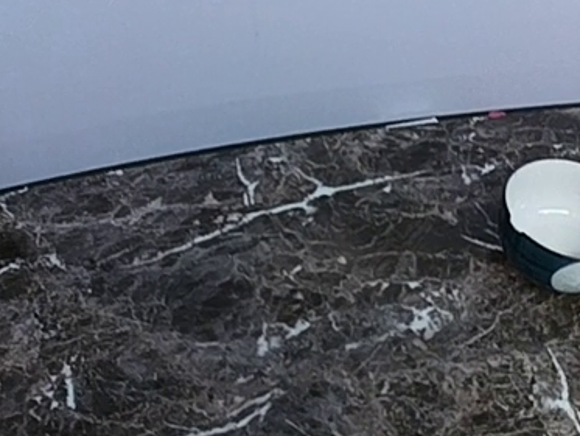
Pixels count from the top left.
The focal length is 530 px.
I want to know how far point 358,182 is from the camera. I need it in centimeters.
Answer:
Looks like 49.1 centimeters.
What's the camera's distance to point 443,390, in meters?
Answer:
About 0.334 meters from the camera.
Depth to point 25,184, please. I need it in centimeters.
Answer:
Its depth is about 55.8 centimeters.
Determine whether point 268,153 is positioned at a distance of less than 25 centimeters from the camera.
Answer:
nope
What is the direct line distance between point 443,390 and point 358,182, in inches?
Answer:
It comes to 8.6 inches.
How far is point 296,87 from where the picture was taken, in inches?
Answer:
It's roughly 21.4 inches from the lens.
